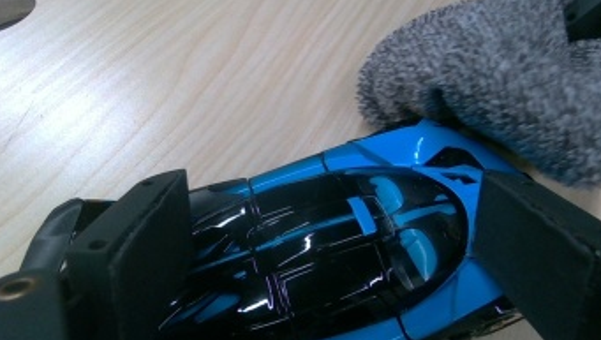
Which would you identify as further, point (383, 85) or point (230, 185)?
point (383, 85)

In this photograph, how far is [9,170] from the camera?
0.523ft

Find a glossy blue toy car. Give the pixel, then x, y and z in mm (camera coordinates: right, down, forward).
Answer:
(337, 258), at (9, 22, 95)

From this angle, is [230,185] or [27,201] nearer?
[230,185]

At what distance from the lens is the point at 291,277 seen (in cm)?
9.2

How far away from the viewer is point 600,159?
108mm

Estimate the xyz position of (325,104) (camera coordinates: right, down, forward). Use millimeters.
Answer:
(11, -29, 172)

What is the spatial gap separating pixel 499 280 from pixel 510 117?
57 millimetres

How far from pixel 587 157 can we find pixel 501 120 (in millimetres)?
25

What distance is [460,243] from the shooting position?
0.10m

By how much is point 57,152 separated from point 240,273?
0.393 ft

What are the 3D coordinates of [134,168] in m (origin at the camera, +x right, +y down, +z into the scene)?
(-0.068, -0.001, 0.156)

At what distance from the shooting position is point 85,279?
0.06 m

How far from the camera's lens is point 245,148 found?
15.9cm

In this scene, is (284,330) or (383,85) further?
(383,85)

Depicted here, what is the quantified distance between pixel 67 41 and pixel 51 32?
1.7 cm

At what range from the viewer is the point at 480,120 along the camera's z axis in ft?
0.40

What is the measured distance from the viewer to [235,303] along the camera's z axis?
3.53 inches
